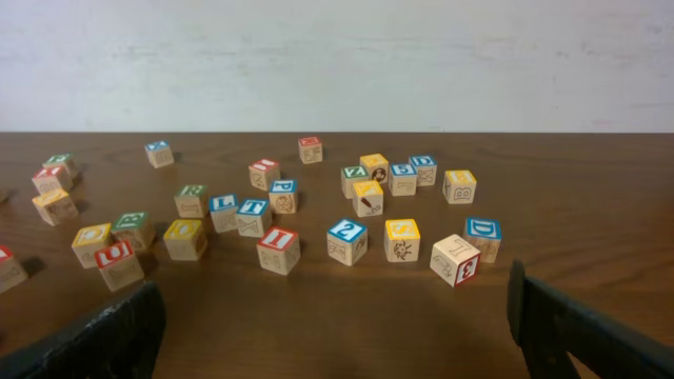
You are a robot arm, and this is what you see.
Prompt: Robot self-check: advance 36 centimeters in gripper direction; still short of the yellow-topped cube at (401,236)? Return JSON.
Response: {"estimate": false}

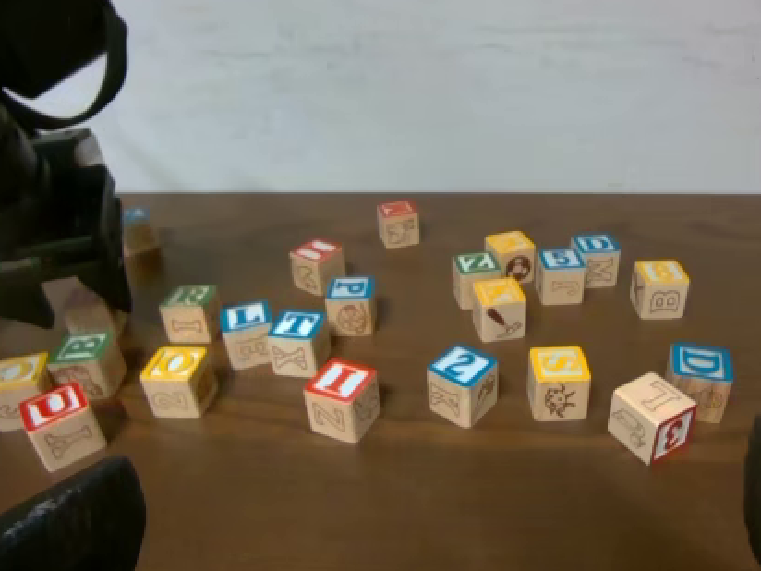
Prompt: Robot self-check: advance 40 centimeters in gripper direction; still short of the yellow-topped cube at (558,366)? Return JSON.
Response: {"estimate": false}

